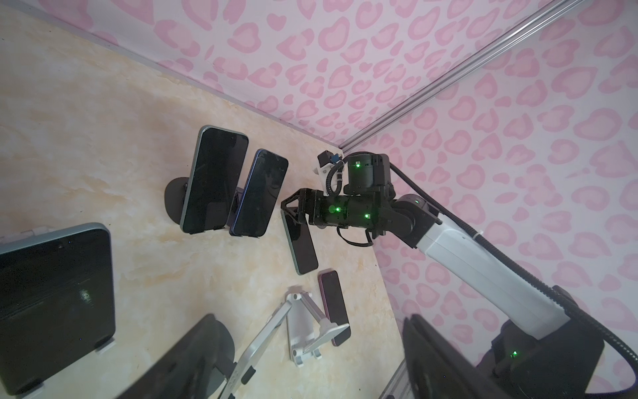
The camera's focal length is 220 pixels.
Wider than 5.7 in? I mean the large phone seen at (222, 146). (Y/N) N
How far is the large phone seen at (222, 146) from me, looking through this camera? ~29.6 cm
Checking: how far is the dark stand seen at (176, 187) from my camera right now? ~35.7 cm
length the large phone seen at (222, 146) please ~14.6 cm
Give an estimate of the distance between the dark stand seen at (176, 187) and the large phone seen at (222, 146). ~12.6 cm
